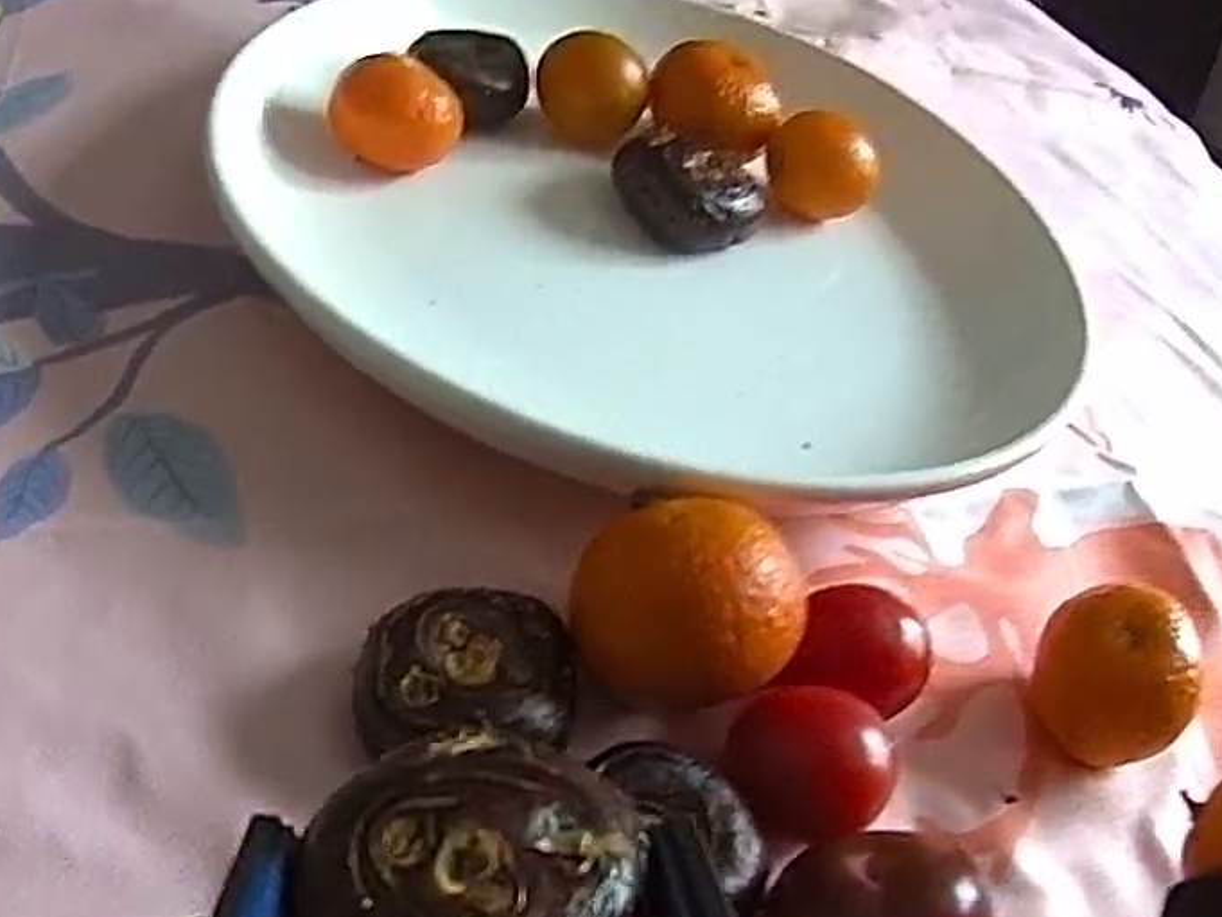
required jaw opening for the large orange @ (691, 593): 4.3 centimeters
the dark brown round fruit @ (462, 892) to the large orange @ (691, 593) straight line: 9.7 centimeters
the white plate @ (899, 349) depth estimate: 29.3 centimeters
